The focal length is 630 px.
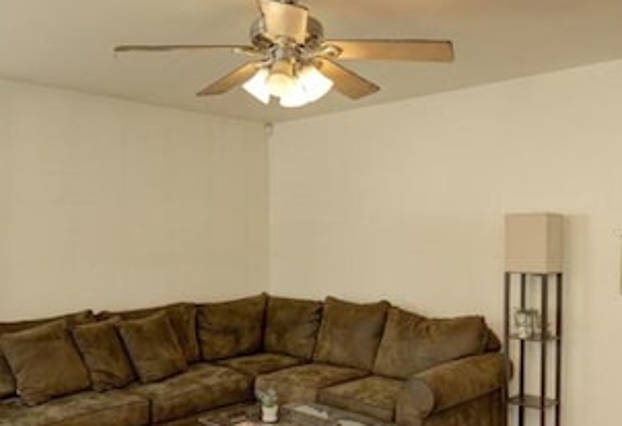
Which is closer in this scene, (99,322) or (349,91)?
(349,91)

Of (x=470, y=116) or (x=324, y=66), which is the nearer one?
(x=324, y=66)

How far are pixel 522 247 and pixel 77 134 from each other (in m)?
3.23

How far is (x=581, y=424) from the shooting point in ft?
12.5

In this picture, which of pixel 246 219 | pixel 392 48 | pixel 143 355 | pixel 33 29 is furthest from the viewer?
pixel 246 219

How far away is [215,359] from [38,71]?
7.89 ft

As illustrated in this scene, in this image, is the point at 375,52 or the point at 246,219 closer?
the point at 375,52

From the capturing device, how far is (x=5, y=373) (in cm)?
390

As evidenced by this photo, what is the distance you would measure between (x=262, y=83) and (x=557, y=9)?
1.45m

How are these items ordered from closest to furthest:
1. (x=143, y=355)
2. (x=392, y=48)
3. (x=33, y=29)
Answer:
(x=392, y=48), (x=33, y=29), (x=143, y=355)

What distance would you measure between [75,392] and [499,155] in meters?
3.18

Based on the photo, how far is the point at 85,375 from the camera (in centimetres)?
403

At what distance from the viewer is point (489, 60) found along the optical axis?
380cm

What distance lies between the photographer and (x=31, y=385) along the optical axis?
12.5ft

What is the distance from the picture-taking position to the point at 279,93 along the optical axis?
8.43 ft

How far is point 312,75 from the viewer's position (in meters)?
2.53

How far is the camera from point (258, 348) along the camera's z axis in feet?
17.3

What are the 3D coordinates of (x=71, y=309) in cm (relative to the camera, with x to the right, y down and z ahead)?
(-174, 72, 466)

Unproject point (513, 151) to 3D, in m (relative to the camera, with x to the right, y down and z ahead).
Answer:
(1.39, -0.41, 4.24)

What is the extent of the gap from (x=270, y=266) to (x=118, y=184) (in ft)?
5.57

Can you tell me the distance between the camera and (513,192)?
4227 mm

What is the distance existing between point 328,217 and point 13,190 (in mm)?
2433

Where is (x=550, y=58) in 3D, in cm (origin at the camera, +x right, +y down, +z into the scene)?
(144, -92, 375)
